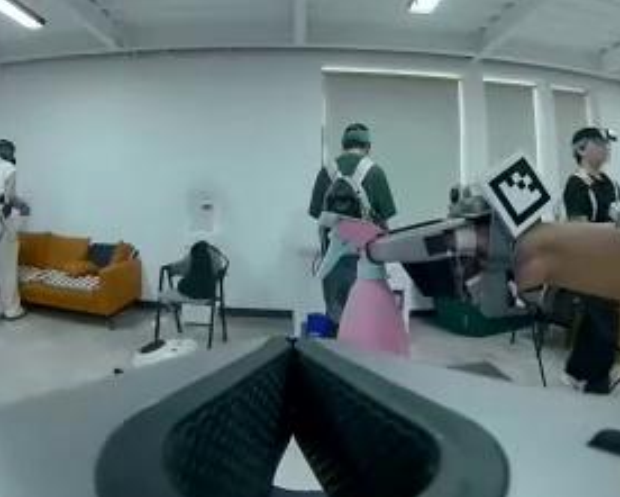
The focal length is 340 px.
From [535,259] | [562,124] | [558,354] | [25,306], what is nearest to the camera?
[535,259]

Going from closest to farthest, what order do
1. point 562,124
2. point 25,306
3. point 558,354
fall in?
point 558,354, point 25,306, point 562,124

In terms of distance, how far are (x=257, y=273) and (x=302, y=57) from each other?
2.45 m

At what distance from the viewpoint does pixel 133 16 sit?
272.5 centimetres

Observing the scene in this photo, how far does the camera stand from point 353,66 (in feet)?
11.12

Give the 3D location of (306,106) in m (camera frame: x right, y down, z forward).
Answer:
(-0.033, -1.526, 3.434)

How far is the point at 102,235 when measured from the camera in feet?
11.62

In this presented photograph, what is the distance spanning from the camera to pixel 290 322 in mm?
3644

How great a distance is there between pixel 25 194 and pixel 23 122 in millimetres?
926

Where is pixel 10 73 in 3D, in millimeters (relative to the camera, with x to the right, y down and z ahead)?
(-4028, -2103, 3162)

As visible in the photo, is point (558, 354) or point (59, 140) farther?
point (59, 140)

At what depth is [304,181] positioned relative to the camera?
11.671ft

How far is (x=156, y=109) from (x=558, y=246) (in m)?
3.94

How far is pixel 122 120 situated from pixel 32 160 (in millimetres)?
1361

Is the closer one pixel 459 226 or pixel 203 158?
pixel 459 226

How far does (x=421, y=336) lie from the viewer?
3.32 meters

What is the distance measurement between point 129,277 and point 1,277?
129.2cm

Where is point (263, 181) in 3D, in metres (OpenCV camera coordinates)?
(-0.494, -0.710, 3.534)

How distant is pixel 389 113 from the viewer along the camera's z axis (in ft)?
11.60

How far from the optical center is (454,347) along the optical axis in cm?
305.0

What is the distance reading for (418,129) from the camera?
3.58m

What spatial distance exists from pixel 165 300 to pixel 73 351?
0.88m

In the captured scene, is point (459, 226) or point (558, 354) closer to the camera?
point (459, 226)
